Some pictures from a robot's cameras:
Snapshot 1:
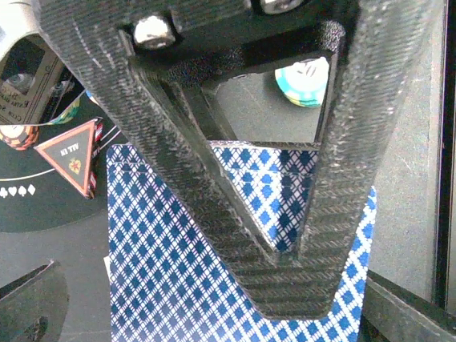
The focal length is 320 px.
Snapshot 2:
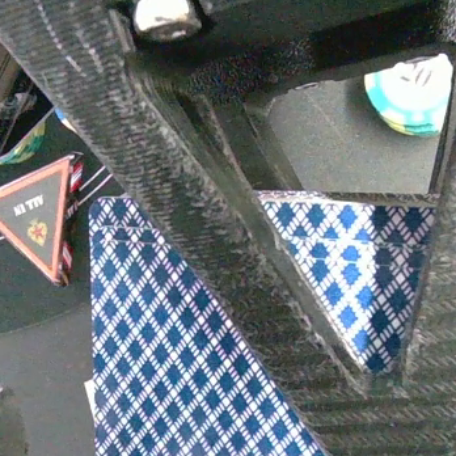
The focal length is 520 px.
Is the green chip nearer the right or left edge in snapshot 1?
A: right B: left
A
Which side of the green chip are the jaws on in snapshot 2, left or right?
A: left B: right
A
